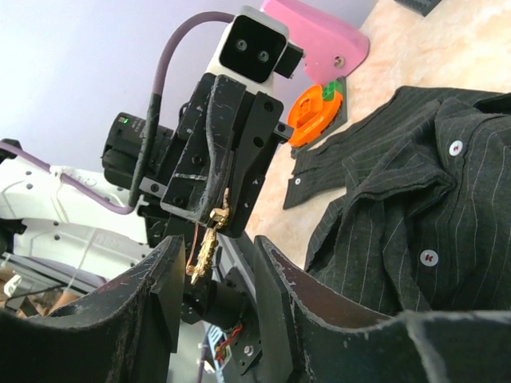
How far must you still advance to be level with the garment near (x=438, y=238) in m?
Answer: 0.047 meters
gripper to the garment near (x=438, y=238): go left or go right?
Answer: right
